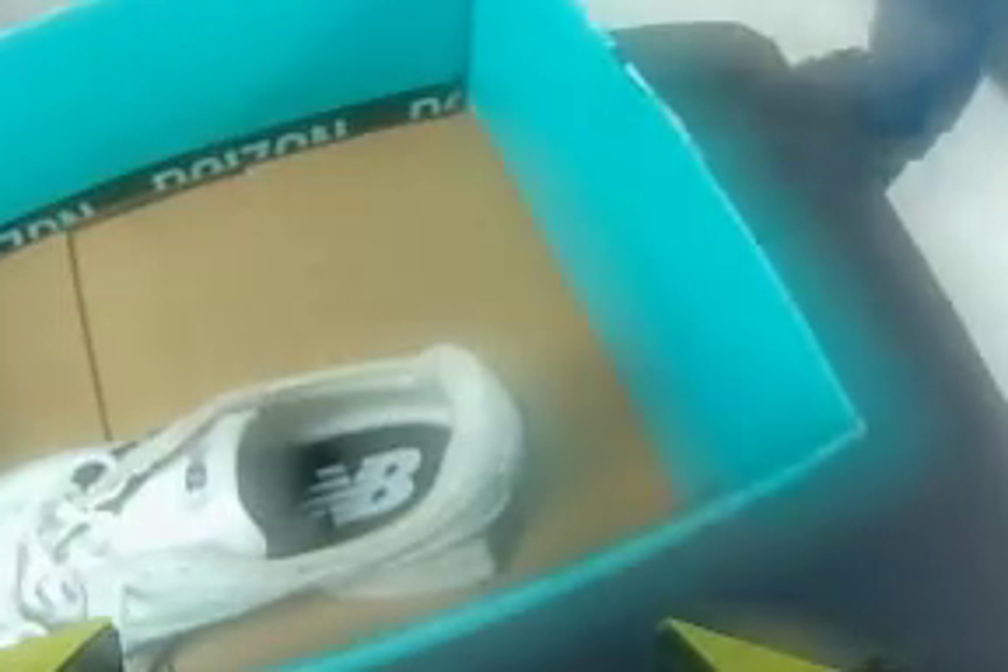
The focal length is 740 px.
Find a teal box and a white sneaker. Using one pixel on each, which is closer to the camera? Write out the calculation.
Teal box: at (337, 15), depth ~ 33.7 cm
White sneaker: at (355, 481), depth ~ 29.5 cm
Depths: 29.5 < 33.7
Closer: white sneaker
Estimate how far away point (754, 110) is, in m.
0.441
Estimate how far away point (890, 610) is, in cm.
31.5
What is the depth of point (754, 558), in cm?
33.1
